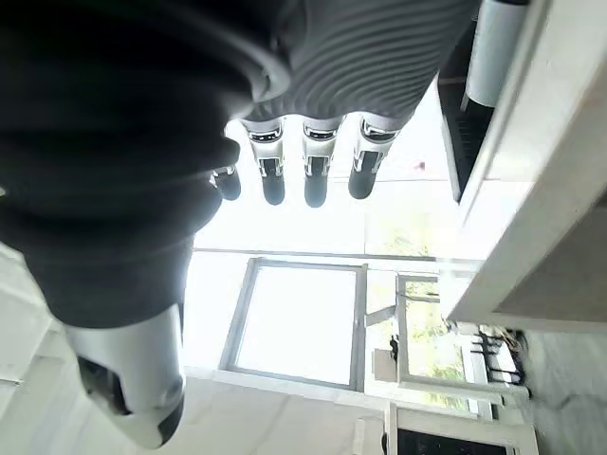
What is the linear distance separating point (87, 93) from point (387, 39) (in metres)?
0.057

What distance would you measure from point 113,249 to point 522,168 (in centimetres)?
30.3

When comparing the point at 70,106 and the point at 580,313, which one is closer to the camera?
the point at 70,106

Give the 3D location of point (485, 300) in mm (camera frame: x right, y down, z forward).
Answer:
(284, 85, 435)

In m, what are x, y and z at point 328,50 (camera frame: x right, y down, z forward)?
(0.008, -0.040, 0.062)

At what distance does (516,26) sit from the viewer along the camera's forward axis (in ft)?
0.948

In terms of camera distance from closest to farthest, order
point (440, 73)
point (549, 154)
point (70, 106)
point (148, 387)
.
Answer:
point (70, 106)
point (148, 387)
point (549, 154)
point (440, 73)

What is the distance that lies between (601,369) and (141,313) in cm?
152.7

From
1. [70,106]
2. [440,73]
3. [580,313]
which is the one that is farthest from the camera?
[440,73]

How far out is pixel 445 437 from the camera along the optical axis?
134.3cm

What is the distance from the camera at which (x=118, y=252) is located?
2.19 inches

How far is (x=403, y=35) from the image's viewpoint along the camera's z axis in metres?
0.062

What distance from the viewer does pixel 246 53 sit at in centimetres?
5.1

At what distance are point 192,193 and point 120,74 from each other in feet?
0.084

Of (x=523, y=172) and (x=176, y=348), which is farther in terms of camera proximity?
(x=523, y=172)

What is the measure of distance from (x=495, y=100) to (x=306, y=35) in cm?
41.8

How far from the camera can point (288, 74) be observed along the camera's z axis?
6.5 cm

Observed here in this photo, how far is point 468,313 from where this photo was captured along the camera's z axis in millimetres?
477

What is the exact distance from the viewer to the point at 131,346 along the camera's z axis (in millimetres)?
61

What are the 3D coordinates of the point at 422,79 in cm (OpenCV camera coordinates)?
(3.6, -4.4, 8.1)

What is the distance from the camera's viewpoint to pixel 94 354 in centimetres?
6.1
